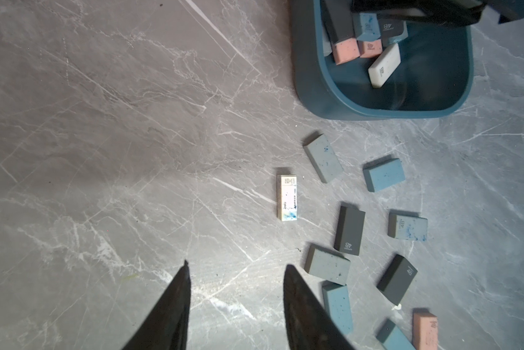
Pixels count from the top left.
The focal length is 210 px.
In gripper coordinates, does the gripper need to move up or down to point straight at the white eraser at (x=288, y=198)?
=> Down.
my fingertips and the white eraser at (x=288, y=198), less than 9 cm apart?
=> Nope.
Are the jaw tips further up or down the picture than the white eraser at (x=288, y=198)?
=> Down.
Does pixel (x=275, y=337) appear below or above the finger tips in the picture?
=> Below.
